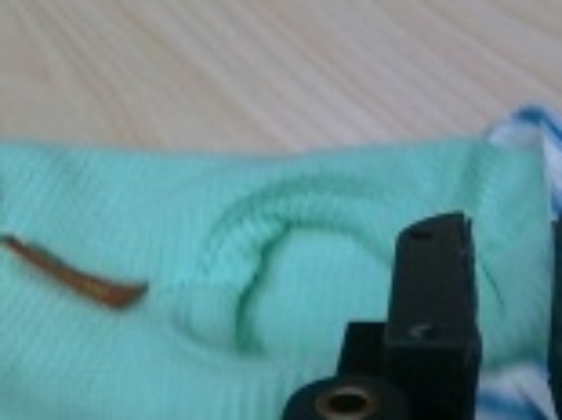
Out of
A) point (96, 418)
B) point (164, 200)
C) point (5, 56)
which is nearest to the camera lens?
point (96, 418)

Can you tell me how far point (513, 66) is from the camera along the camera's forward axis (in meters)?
0.209

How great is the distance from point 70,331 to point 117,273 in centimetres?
1.7

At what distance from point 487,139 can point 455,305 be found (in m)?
0.118

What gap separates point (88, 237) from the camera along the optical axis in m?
0.201

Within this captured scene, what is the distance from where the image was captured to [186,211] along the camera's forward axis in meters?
0.197

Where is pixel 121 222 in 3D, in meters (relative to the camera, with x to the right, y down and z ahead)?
(-0.037, 0.003, 0.202)

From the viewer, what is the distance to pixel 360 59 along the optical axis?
0.220 m

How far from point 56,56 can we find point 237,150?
6.7cm

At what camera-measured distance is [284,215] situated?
0.624 ft

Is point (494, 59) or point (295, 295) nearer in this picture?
point (295, 295)

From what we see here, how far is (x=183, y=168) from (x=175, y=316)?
42mm

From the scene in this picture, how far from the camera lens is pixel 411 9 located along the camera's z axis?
227 mm

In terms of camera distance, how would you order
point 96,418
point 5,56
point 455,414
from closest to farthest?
point 455,414 < point 96,418 < point 5,56

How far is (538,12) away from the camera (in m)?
0.218

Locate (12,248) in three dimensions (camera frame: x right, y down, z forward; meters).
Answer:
(-0.062, 0.009, 0.200)

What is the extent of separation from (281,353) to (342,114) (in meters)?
0.070

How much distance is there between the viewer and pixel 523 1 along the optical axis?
22.1cm

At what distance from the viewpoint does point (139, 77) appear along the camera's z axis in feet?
0.759

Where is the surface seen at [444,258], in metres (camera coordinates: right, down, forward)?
(0.019, 0.006, 0.089)

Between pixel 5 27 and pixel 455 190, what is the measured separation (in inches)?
5.84

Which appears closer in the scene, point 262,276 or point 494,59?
point 262,276

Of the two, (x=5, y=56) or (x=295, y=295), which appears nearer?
(x=295, y=295)
